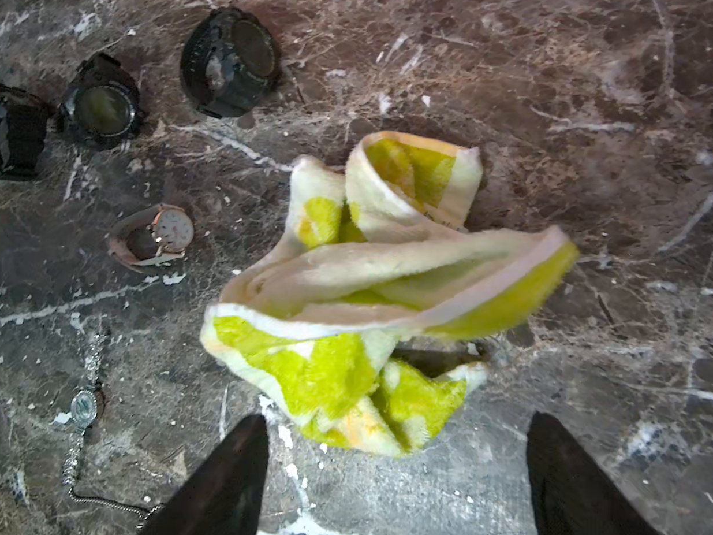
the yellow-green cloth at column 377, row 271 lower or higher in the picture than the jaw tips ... higher
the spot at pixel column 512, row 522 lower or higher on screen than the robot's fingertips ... lower
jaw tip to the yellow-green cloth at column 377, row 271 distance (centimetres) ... 9.8
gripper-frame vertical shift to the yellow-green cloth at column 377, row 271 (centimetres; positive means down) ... 2.2
